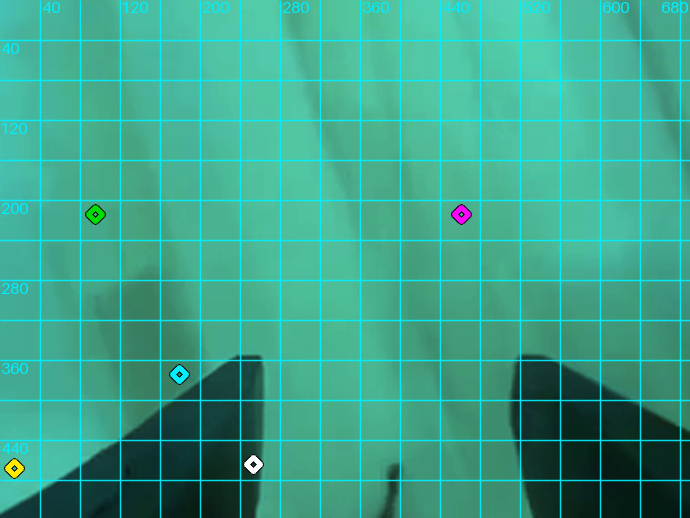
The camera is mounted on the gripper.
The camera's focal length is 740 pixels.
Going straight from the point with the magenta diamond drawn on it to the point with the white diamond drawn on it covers 5.3 cm.
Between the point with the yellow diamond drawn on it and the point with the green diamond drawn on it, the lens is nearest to the point with the green diamond drawn on it.
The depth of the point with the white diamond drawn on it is 9.4 cm.
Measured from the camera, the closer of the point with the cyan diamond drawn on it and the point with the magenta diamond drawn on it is the point with the magenta diamond drawn on it.
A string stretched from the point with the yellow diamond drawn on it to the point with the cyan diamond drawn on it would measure 7.3 cm.
